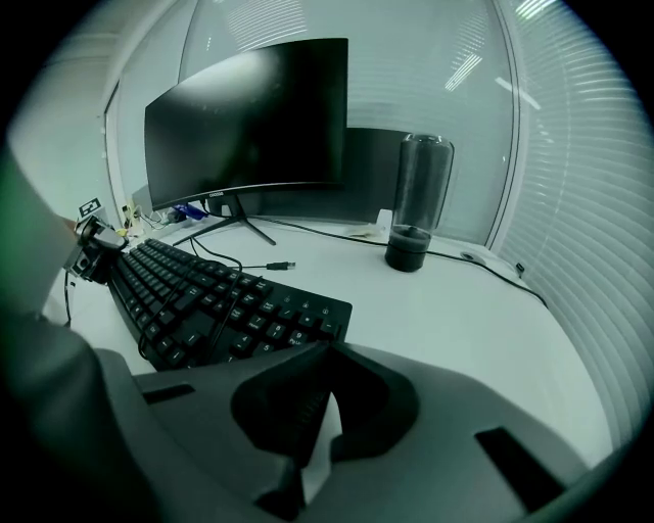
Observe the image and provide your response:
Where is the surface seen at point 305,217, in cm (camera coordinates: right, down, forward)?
(-7.0, -14.1, 44.8)

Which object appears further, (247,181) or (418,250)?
(247,181)

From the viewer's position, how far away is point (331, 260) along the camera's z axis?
0.27 metres

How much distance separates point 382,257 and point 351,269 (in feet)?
0.24

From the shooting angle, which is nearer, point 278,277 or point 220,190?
point 278,277

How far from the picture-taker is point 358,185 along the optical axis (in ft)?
1.20

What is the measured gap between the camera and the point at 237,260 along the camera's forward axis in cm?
26.7

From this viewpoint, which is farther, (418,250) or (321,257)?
(321,257)

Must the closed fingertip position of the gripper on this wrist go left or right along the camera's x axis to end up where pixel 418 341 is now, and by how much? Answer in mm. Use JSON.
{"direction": "right", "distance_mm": 104}

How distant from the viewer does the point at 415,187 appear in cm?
18.1

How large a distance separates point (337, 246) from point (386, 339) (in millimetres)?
207

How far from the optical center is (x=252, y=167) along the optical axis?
29.0cm

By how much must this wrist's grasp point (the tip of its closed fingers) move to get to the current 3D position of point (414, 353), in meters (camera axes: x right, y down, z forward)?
(0.094, 0.038, 0.025)

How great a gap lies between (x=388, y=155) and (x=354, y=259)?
0.27m

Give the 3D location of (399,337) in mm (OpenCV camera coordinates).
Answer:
(76, 79, 148)

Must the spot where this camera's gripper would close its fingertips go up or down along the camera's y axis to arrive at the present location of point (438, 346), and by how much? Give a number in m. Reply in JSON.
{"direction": "down", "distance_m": 0.036}

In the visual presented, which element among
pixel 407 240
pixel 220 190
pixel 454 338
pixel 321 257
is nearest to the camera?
pixel 454 338

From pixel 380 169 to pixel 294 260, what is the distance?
29.9 centimetres

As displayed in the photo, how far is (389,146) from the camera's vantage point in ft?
0.97

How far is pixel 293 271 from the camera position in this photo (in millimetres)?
243

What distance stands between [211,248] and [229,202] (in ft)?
0.83

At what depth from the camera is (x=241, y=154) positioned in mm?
275

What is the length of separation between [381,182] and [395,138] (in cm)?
11.1

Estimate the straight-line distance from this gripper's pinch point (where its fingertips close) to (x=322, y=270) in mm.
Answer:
148

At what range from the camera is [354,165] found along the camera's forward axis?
0.34 meters

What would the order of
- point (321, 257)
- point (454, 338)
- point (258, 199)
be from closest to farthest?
point (454, 338)
point (321, 257)
point (258, 199)

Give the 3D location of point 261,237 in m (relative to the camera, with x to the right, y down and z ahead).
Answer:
(-0.163, -0.064, 0.354)
